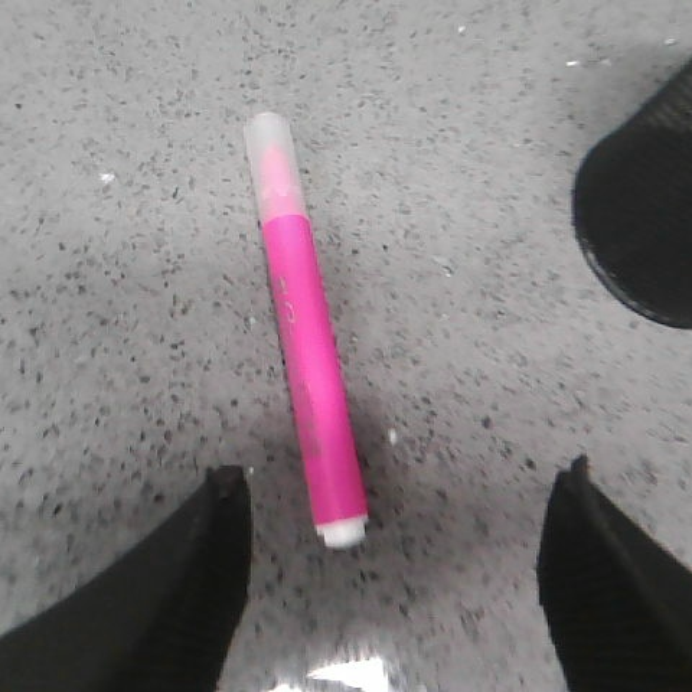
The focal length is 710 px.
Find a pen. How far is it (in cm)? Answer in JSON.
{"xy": [303, 313], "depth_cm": 21.0}
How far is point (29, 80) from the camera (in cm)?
22.4
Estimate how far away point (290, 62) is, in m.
0.249
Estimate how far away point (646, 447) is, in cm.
24.1
